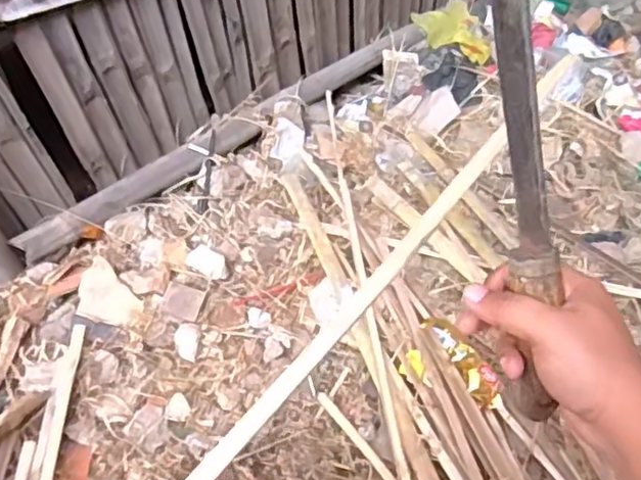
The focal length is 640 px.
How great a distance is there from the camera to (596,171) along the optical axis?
1082mm

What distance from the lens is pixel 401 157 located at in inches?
44.48

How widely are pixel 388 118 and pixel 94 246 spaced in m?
0.558

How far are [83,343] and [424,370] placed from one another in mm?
461

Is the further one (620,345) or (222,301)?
(222,301)

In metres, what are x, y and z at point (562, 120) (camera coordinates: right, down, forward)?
(0.457, -0.225, 1.176)

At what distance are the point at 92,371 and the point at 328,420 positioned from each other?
32.3cm

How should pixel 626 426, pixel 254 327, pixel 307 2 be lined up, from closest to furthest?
1. pixel 626 426
2. pixel 254 327
3. pixel 307 2

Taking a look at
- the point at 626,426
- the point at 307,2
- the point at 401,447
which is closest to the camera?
the point at 626,426

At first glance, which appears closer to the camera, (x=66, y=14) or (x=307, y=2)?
(x=66, y=14)

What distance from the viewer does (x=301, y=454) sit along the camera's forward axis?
85.0 centimetres

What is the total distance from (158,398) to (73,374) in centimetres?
11.2

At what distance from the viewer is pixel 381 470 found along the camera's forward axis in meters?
0.817

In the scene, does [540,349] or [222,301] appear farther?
[222,301]

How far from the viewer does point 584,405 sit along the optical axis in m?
0.352

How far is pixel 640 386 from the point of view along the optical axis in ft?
1.114

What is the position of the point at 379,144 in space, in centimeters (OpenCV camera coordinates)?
(11.0, -17.2, 116.5)

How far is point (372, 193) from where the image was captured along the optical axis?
1066mm

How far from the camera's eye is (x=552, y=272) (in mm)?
376

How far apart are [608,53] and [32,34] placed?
1.023 m

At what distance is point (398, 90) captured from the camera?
1.237 meters

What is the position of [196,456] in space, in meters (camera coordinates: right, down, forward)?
(-0.160, 0.285, 0.856)

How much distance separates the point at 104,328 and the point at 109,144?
0.936ft
